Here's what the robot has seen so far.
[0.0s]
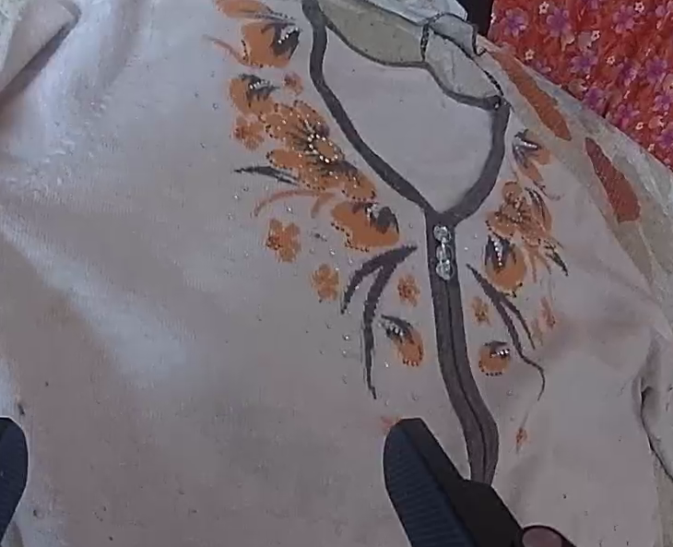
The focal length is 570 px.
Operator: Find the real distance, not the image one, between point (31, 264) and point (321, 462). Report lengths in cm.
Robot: 13.5 centimetres
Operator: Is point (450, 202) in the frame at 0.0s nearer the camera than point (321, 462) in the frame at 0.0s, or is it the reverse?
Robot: point (321, 462) in the frame at 0.0s
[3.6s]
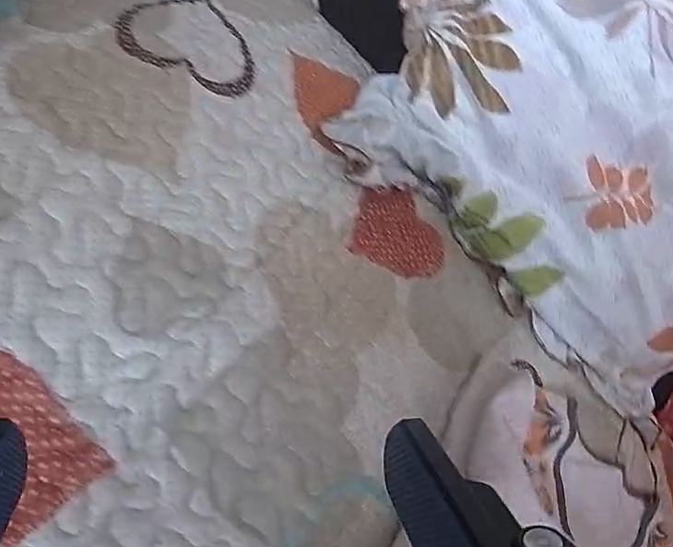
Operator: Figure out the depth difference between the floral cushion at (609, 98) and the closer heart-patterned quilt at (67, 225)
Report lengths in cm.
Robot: 17.7 centimetres
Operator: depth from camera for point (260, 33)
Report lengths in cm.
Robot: 44.3 centimetres
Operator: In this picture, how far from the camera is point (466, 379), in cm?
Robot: 39.6 centimetres
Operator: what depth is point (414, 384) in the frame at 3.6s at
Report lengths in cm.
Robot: 36.1 centimetres
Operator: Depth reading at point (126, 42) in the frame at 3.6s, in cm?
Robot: 33.7 centimetres
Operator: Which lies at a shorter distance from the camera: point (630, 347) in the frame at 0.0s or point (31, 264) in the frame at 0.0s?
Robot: point (31, 264) in the frame at 0.0s
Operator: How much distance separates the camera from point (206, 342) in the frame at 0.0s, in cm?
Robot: 21.2 centimetres
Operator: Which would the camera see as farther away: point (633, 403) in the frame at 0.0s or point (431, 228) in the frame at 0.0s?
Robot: point (633, 403) in the frame at 0.0s
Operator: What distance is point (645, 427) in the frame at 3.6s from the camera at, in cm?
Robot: 51.9 centimetres
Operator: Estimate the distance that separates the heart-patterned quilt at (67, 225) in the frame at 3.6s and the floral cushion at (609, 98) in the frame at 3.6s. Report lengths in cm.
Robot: 42.4 centimetres
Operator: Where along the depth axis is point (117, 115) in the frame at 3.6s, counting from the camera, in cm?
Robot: 30.1 centimetres
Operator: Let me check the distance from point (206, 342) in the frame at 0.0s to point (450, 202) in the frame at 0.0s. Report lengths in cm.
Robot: 18.2 centimetres
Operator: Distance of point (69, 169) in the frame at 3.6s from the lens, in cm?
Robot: 26.3 centimetres
